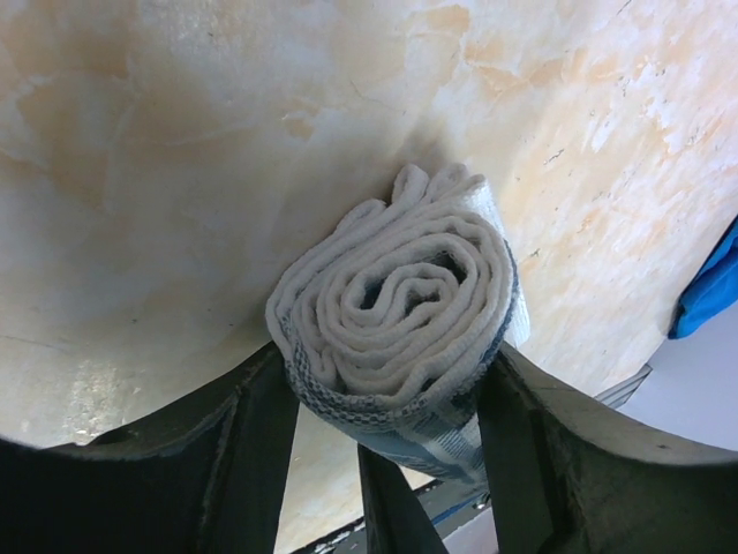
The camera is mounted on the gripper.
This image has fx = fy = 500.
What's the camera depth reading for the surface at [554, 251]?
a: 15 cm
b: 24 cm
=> b
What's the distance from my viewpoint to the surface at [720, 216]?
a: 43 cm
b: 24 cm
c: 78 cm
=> a
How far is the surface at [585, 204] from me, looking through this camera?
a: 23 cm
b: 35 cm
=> a
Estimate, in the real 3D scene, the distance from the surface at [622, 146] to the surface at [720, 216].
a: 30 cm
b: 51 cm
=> a
